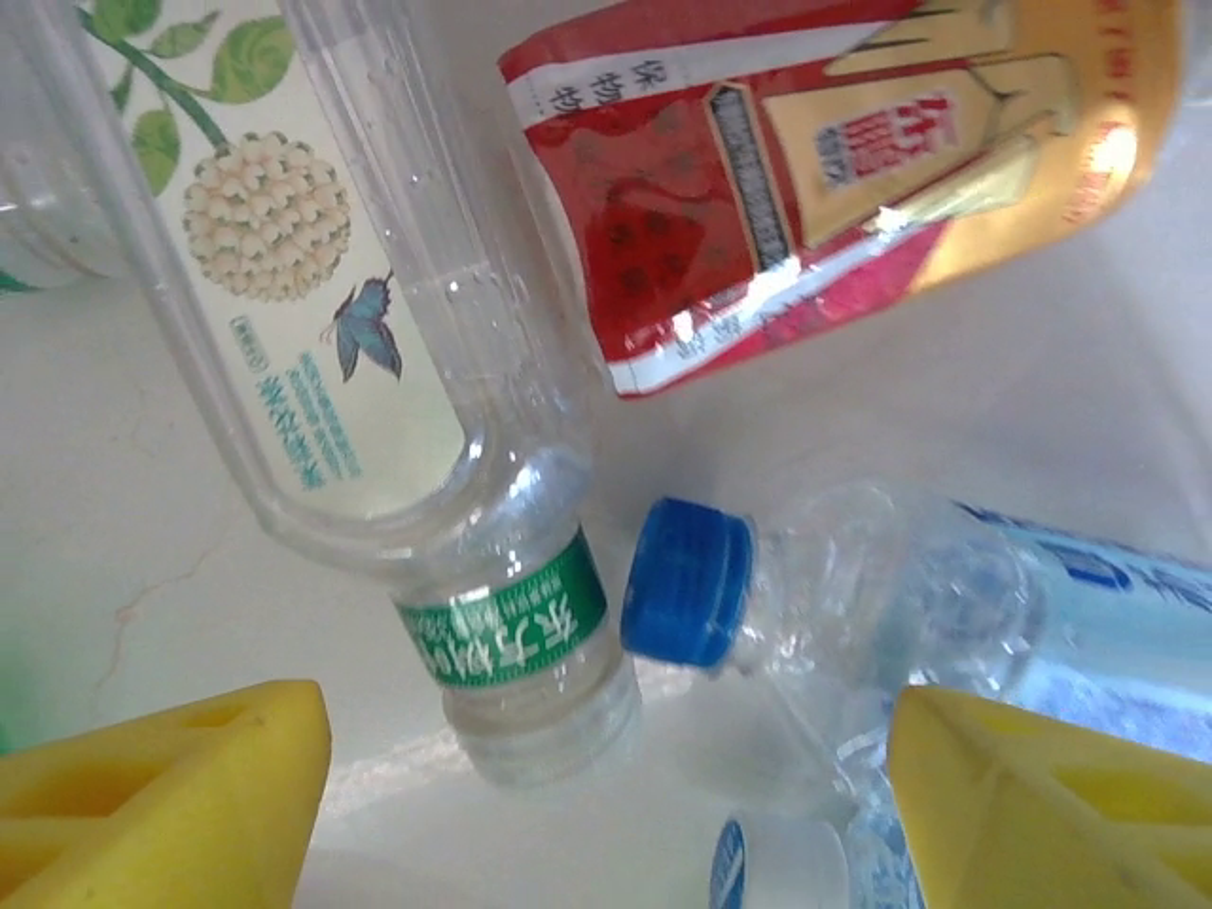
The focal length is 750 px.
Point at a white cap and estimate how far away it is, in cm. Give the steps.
Location: (777, 862)
Endpoints: (714, 860), (845, 860)
Span in the image = 845 - 714 = 131 px
Real span ≈ 2.9 cm
Depth = focal length × real span / span in the image = 750 × 2.9 / 131 = 16.6 cm
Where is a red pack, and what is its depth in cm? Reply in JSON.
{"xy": [771, 169], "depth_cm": 10.3}
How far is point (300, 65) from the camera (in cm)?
9.5
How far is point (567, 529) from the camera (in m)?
0.139
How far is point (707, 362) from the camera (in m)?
0.117
